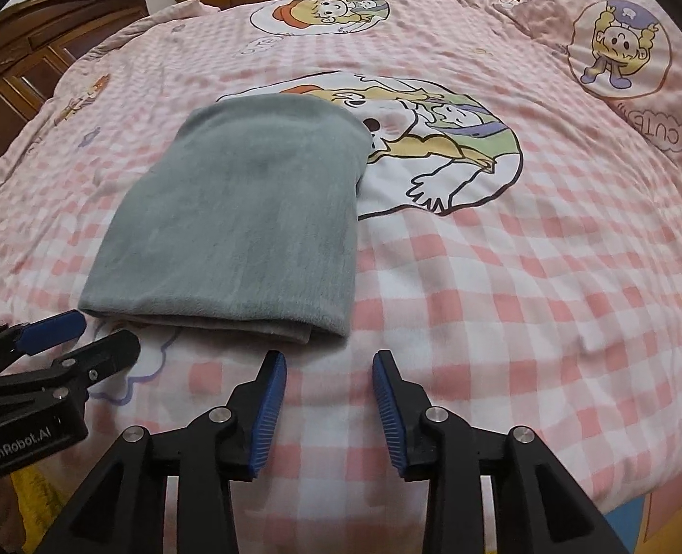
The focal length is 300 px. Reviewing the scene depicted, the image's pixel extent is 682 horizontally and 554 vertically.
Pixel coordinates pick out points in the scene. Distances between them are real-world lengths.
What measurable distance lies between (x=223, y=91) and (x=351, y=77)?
0.171 metres

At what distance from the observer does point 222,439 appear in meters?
0.068

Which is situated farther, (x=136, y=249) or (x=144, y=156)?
(x=144, y=156)

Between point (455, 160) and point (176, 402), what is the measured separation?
9.52 inches

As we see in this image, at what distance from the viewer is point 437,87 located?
292mm

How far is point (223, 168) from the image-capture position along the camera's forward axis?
0.165 meters

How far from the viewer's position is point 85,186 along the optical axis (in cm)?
24.0

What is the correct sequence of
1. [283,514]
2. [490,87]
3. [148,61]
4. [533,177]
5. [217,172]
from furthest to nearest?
[148,61], [490,87], [533,177], [217,172], [283,514]

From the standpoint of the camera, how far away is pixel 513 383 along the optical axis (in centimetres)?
11.5

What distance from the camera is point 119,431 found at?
0.355ft

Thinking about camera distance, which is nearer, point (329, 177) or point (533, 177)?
point (329, 177)

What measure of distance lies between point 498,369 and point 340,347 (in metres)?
0.076

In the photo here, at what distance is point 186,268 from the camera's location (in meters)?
0.128

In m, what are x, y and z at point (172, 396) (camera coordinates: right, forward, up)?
(-0.083, 0.121, -0.059)

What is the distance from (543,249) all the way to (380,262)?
11.3 cm

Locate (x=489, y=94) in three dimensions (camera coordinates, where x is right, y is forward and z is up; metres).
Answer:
(0.184, 0.282, 0.226)

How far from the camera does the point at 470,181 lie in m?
0.191

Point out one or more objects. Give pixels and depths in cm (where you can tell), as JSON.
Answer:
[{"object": "wooden cabinet", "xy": [3, 56]}, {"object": "pink checked cover", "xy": [523, 272], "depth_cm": 15.0}]
